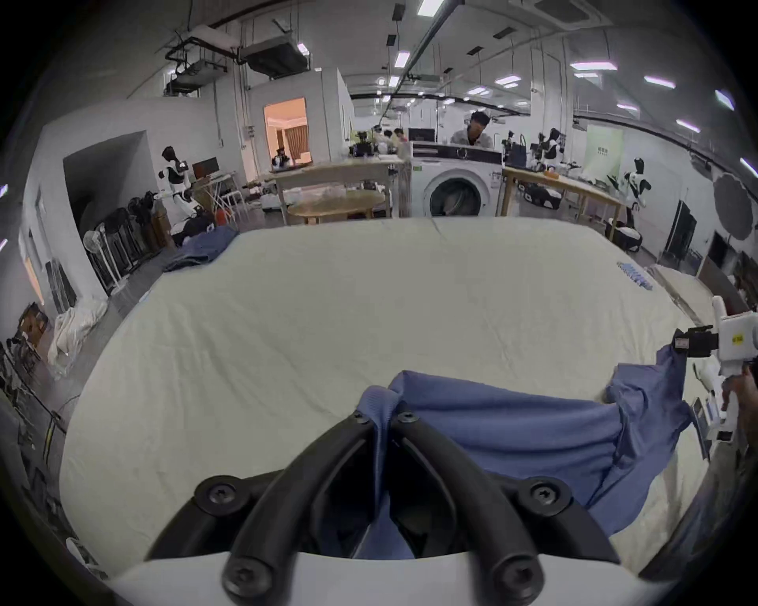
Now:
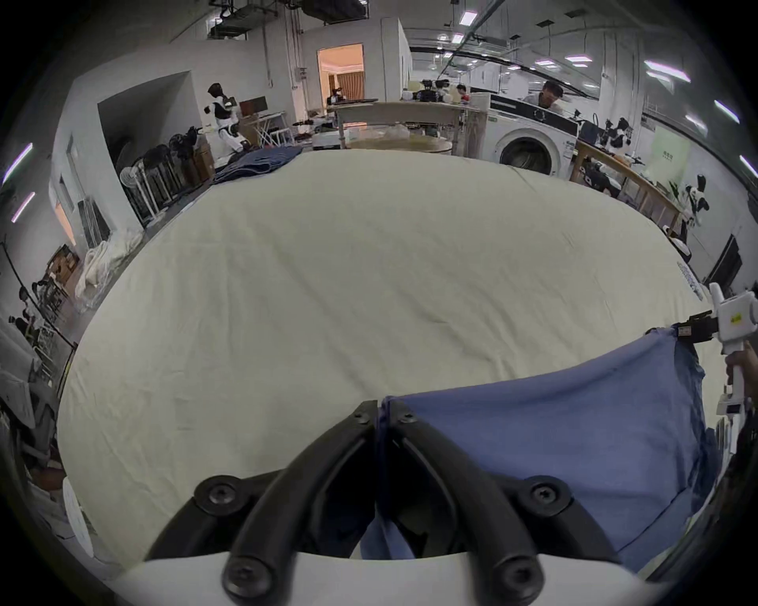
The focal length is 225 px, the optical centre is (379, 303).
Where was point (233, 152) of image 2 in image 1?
[188, 217]
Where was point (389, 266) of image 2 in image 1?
[294, 361]
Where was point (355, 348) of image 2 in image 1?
[268, 431]
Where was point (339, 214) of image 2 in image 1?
[260, 311]
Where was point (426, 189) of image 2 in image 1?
[337, 270]
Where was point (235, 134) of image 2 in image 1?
[188, 199]
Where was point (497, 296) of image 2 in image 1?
[382, 374]
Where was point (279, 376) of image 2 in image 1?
[222, 453]
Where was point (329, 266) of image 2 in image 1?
[250, 365]
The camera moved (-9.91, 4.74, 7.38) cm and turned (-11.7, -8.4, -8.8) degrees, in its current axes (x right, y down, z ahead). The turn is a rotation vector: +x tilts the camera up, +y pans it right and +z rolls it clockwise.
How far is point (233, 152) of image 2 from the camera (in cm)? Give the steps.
Same point in image 1: (188, 217)
Lens distortion: too large to triangulate
Estimated depth ≈ 231.5 cm
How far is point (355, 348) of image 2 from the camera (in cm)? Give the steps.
Same point in image 1: (268, 431)
Lens distortion: too large to triangulate
Estimated depth ≈ 20.1 cm
